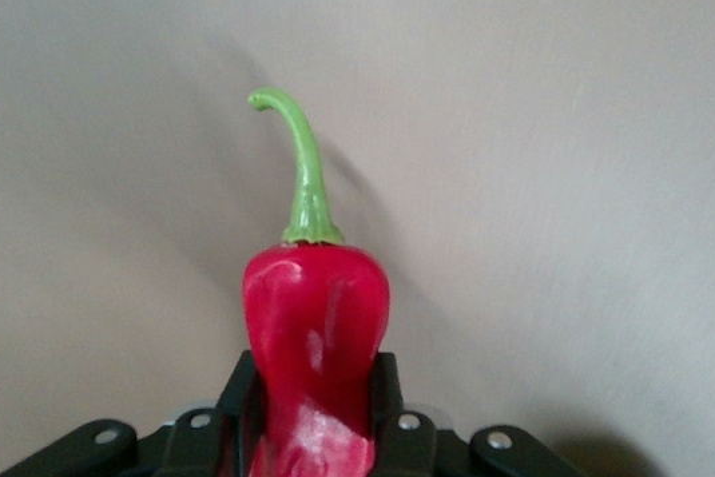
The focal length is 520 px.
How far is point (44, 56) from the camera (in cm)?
20.4
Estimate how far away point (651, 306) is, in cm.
19.4
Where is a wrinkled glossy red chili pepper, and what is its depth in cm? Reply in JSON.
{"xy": [314, 293], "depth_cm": 14.1}
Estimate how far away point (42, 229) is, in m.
0.217
